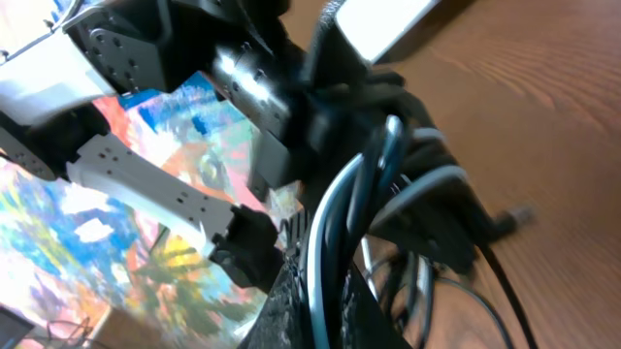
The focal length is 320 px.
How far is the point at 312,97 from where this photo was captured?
0.455 feet

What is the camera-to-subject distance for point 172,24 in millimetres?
173

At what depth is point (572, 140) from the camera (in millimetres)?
332

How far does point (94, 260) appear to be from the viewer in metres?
1.233

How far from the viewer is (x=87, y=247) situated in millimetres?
1204

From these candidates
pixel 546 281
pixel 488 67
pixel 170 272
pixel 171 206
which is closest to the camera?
pixel 546 281

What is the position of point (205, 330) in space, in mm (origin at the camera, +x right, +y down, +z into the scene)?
(-472, 727, 1445)

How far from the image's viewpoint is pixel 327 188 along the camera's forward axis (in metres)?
0.153

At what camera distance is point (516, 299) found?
10.55 inches

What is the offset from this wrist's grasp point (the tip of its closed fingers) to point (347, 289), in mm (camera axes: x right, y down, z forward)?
(10, -7, -19)

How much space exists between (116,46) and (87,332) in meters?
1.547

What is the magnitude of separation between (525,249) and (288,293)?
30.2 centimetres

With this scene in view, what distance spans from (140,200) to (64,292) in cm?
133.0

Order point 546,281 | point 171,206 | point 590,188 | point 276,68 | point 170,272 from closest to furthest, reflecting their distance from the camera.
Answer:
point 276,68 → point 546,281 → point 590,188 → point 171,206 → point 170,272

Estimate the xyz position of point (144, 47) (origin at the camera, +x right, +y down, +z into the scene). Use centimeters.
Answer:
(-9.1, -7.0, 17.4)

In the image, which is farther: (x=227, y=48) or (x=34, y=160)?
(x=34, y=160)

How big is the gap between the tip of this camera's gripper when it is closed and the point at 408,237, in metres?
0.068

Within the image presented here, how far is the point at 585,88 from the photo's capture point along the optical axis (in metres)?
0.366

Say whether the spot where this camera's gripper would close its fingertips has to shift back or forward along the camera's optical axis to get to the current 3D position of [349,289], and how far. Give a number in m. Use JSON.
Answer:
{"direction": "back", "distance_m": 0.020}

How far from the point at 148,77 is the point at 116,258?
1295mm

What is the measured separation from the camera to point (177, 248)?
1215 mm

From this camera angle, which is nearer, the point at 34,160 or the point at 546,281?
the point at 546,281

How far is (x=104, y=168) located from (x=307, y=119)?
1.092 ft

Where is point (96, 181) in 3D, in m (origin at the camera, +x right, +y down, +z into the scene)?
(-0.247, 0.010, 0.365)

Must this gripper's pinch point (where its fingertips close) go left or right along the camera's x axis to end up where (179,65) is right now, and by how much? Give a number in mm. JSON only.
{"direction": "left", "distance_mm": 77}

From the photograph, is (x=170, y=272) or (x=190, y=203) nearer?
(x=190, y=203)

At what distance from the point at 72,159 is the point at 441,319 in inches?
17.06
